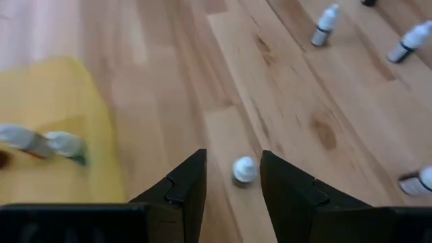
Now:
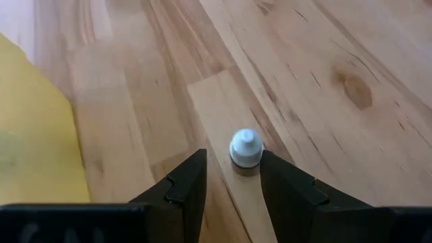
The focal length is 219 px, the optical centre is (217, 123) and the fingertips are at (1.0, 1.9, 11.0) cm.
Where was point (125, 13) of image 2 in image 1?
[158, 45]
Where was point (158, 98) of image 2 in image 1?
[181, 121]
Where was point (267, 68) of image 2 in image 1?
[265, 109]
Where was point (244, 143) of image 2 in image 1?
[245, 166]
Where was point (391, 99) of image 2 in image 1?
[349, 146]
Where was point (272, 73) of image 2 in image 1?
[268, 113]
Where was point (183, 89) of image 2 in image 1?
[200, 116]
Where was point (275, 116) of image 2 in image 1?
[267, 147]
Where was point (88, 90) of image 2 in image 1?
[125, 105]
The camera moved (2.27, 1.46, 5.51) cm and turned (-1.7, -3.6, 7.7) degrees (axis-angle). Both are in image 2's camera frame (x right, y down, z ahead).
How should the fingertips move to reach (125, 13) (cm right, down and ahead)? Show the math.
Same point in image 1: (158, 45)
Lens distortion: small
Corrected for the turn = (158, 45) rotated by (1.7, 3.6, -7.7) degrees = (162, 47)
Shift in x = 162 - 125 = 37 px
Pixels from centre = 162 - 217 = -55 px
Depth = (focal length · move right - pixels from centre · move ahead) / shift = (219 · 2.27 - (-55) · 5.51) / 37 = (497.13 - (-303.05)) / 37 = 800.18 / 37 = 21.6 cm
Right of the camera ≈ -9.2 cm
Down from the camera ≈ -11.0 cm
From the fingertips = (right, down, depth) - fingertips = (-9.2, -11.0, 21.6) - (1.0, 1.9, 11.0) = (-10.2, -12.9, 10.6) cm
Would closing now pinch that exact spot? no
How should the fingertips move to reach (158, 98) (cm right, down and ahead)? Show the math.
Same point in image 1: (181, 121)
Lens distortion: small
Corrected for the turn = (181, 121) rotated by (1.7, 3.6, -7.7) degrees = (195, 118)
Shift in x = 195 - 158 = 37 px
Pixels from centre = 195 - 217 = -22 px
Depth = (focal length · move right - pixels from centre · move ahead) / shift = (219 · 2.27 - (-22) · 5.51) / 37 = (497.13 - (-121.22)) / 37 = 618.35 / 37 = 16.7 cm
Right of the camera = (x - centre x) · depth / focal length = (158 - 217) · 16.7 / 219 = -4.5 cm
Down from the camera = (y - centre y) · depth / focal length = (98 - 123) · 16.7 / 219 = -1.9 cm
From the fingertips = (right, down, depth) - fingertips = (-4.5, -1.9, 16.7) - (1.0, 1.9, 11.0) = (-5.5, -3.8, 5.7) cm
Would closing now pinch that exact spot? no
